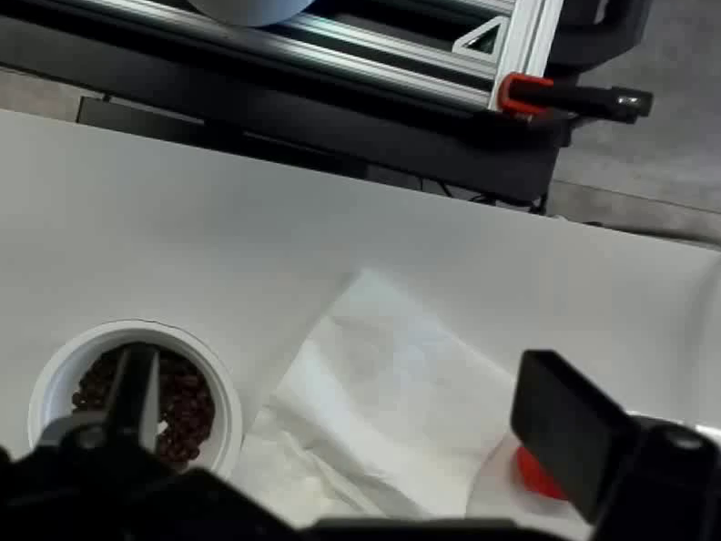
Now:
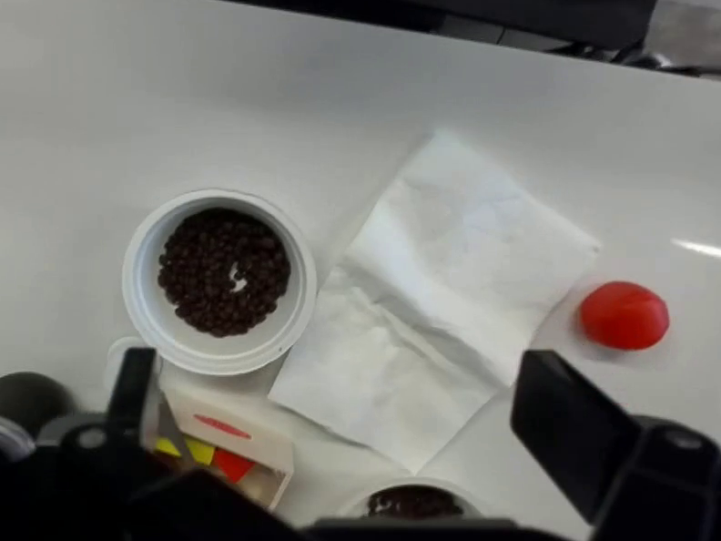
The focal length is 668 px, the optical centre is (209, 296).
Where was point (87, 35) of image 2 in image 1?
[9, 163]
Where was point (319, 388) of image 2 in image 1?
out of view
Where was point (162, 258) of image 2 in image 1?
[75, 396]
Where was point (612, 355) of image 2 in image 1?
[549, 506]
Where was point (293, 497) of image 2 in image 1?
out of view
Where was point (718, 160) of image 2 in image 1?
[632, 308]
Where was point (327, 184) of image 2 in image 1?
[253, 321]
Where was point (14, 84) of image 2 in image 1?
out of view
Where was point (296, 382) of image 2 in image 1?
hidden
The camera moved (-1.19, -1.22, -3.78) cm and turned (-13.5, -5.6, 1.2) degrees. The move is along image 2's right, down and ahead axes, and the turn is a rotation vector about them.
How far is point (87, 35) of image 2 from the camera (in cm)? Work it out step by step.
In image 1: (9, 163)
Lens distortion: small
Corrected for the turn = (9, 163) rotated by (13.5, 5.6, -1.2) degrees = (61, -2)
Parallax in y = -2 − 35 = -37 px
Pixels from centre = -2 − 296 = -298 px
Depth = (focal length × move down − pixels from centre × move ahead) ÷ parallax = (668 × (-1.22) − (-298) × (-3.78)) ÷ (-37) = (-814.96 − 1126.44) ÷ (-37) = -1941.4 ÷ (-37) = 52.5 cm
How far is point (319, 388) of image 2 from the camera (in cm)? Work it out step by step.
In image 1: out of view, so can't triangulate
Depth by eye ≈ 57.2 cm
